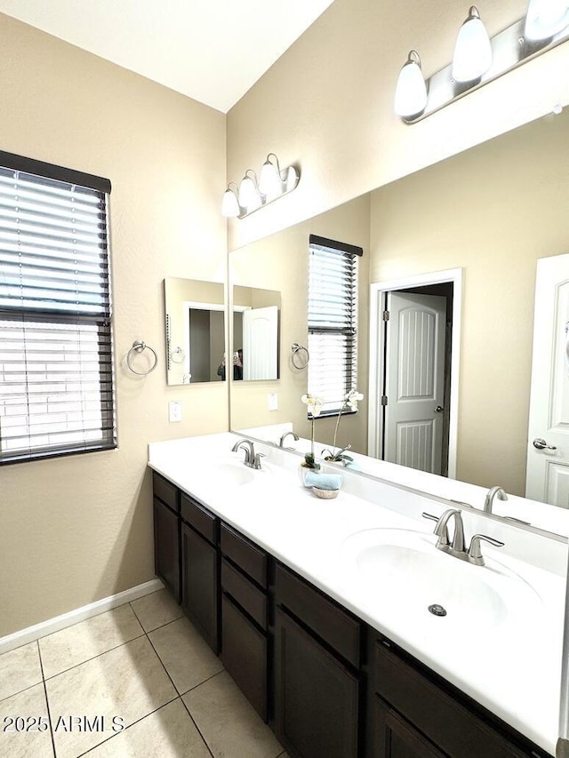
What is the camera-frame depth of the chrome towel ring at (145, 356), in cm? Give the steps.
Opposite edges: (142, 340), (142, 377)
Real size across the line of sight: about 20.3 cm
Apparent size = 377 - 340 = 37 px
Focal length: about 380 px
Depth = focal length * real size / apparent size = 380 * 20.3 / 37 = 208.5 cm
